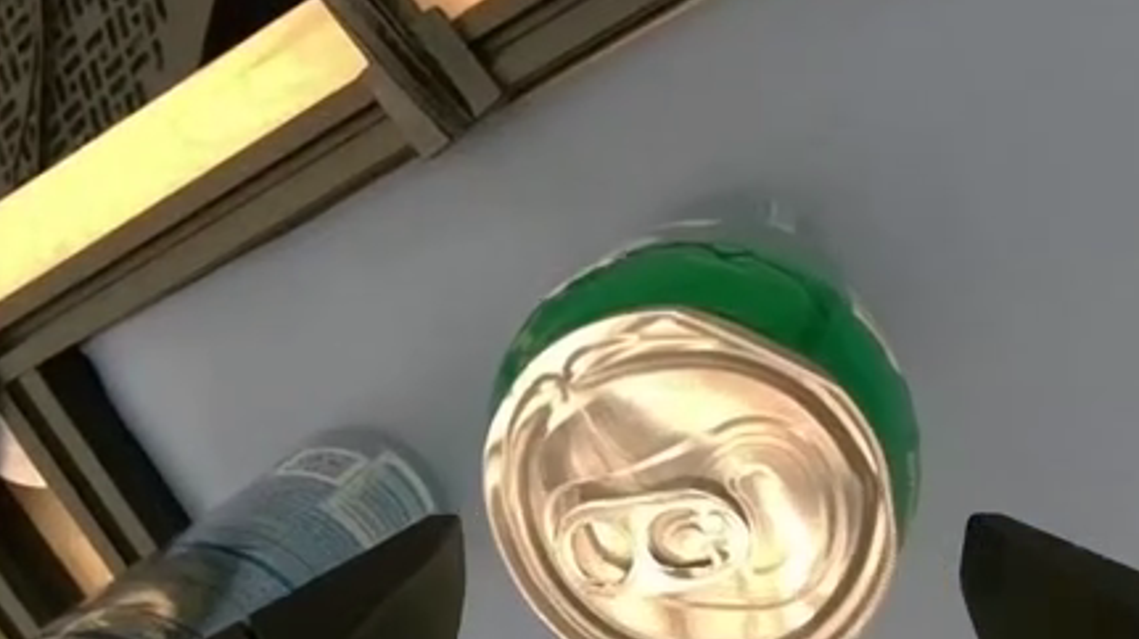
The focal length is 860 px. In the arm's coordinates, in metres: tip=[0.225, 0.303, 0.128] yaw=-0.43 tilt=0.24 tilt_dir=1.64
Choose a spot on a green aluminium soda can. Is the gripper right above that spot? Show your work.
Green aluminium soda can: at (706, 437)
Going straight down, the gripper lands at: (713, 553)
Offset right in the image ≈ -0.001 m
Offset up in the image ≈ 0.016 m
Image right, in the arm's axes = (cos(yaw), sin(yaw)) = (cos(-0.43), sin(-0.43)) = (0.909, -0.417)
Image up, in the arm's axes = (-sin(yaw), cos(yaw)) = (0.417, 0.909)
Move = offset right · image right + offset up · image up = -0.001 · (0.909, -0.417) + 0.016 · (0.417, 0.909) = (0.006, 0.015) m
Target = tip + move = (0.225, 0.303) + (0.006, 0.015) = (0.231, 0.318) m
Distance to move = √(0.006² + 0.015²) = 0.016 m
Lined up (within 0.02 m)? 0.016 < 0.02, so yes
